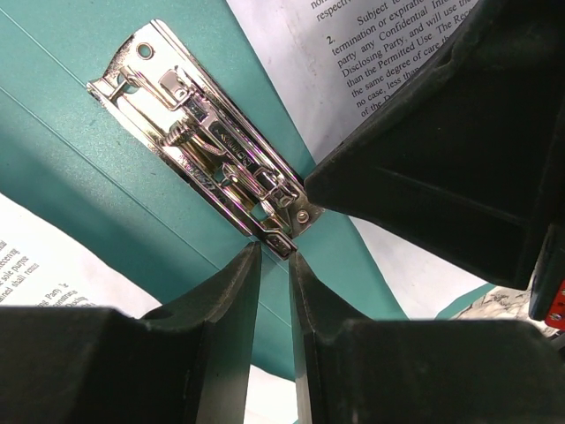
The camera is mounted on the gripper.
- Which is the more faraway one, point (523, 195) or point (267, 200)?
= point (267, 200)
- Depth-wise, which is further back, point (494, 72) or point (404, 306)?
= point (404, 306)
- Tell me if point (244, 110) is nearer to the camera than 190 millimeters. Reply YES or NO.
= YES
